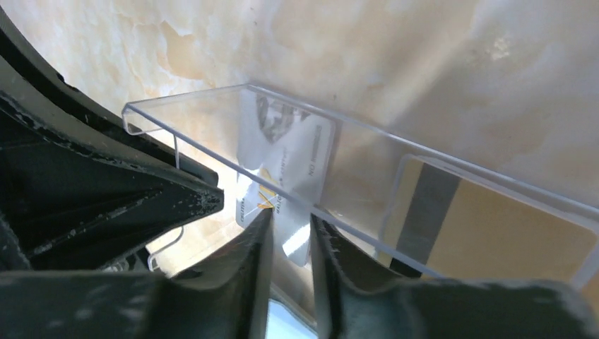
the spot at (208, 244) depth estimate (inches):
9.7
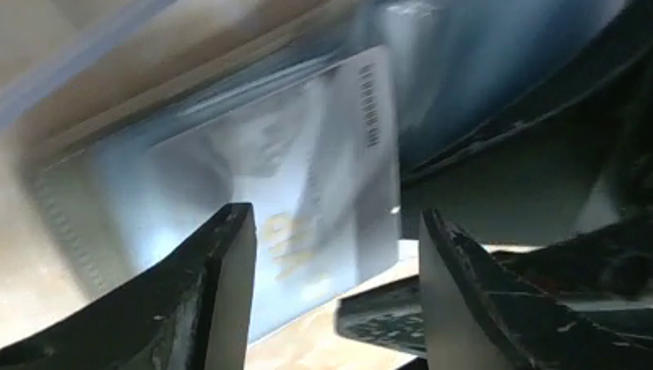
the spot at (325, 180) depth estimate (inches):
6.6
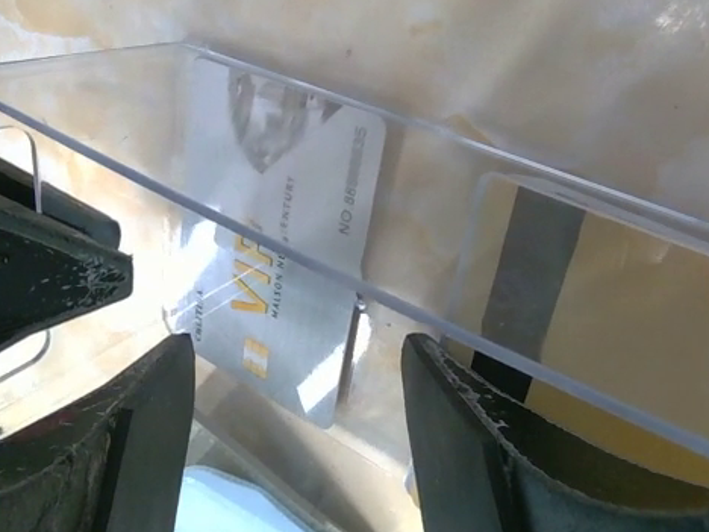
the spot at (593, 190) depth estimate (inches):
4.9
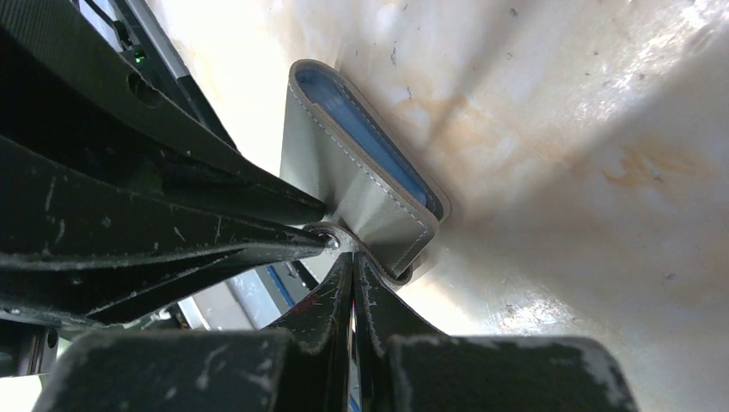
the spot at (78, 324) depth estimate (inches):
4.5
